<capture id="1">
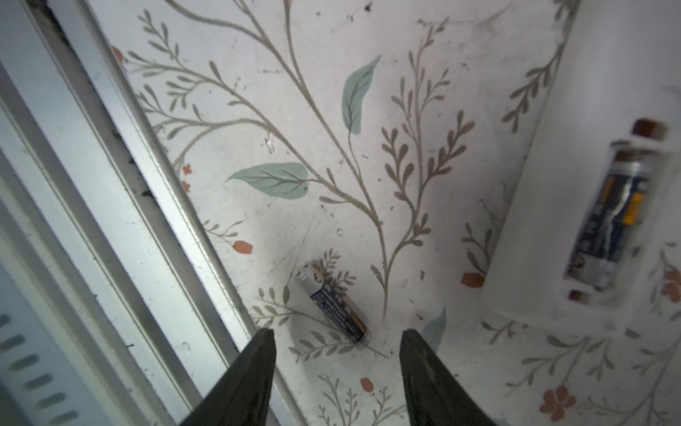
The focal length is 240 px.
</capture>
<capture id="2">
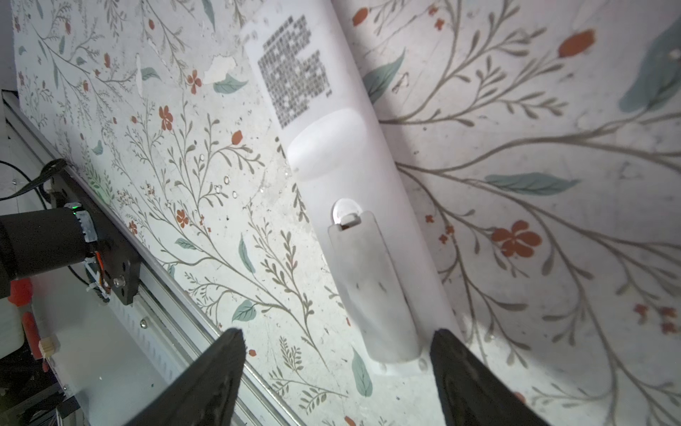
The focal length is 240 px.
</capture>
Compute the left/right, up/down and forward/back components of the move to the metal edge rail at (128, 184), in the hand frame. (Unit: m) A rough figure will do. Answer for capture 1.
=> left by 0.09 m, up by 0.05 m, forward by 0.04 m
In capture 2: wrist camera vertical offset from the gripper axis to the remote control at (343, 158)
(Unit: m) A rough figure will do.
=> up by 0.06 m
